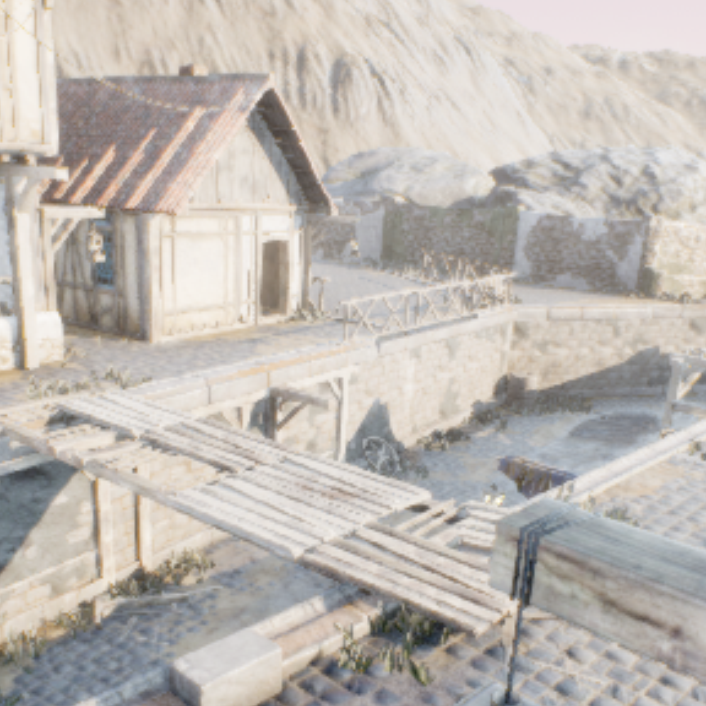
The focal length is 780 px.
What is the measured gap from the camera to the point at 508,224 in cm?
3587

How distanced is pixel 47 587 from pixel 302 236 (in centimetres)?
1282

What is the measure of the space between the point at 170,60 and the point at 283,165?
4995 centimetres

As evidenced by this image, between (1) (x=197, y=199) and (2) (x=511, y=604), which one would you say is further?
(1) (x=197, y=199)

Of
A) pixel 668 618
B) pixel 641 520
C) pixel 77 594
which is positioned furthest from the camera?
pixel 77 594

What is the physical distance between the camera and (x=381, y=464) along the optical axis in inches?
779

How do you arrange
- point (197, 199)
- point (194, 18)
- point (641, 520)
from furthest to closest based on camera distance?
point (194, 18)
point (197, 199)
point (641, 520)

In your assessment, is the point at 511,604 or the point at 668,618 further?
the point at 511,604

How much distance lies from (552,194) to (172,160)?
27.3 metres

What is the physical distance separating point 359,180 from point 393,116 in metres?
26.3

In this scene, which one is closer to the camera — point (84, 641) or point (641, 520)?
point (641, 520)

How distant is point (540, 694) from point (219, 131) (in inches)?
606

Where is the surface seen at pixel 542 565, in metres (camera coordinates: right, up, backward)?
(0.48, -0.54, -1.92)

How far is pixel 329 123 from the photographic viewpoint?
65.6m

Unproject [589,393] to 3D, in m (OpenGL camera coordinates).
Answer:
(8.82, -1.64, -29.14)

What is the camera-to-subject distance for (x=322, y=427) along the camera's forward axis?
1848 centimetres

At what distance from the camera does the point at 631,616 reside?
176cm

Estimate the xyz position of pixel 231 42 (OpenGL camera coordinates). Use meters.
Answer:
(-10.12, 25.47, -69.83)

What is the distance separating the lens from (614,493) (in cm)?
1051

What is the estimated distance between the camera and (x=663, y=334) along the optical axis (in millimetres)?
29942

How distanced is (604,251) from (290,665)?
3063cm

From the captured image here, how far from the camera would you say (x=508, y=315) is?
26.7 m

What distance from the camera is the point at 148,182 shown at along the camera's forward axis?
1831cm
